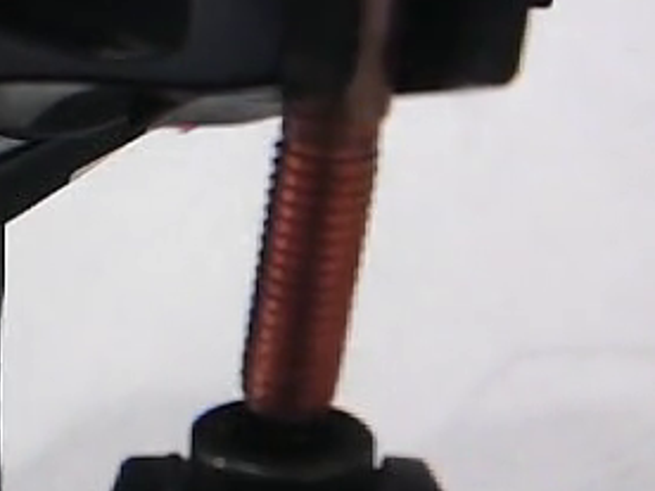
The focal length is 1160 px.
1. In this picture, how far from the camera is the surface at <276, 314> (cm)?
10.7 cm
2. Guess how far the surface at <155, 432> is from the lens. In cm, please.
45.7 cm
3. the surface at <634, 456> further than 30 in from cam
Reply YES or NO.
NO
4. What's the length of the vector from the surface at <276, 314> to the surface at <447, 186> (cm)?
38.7 cm
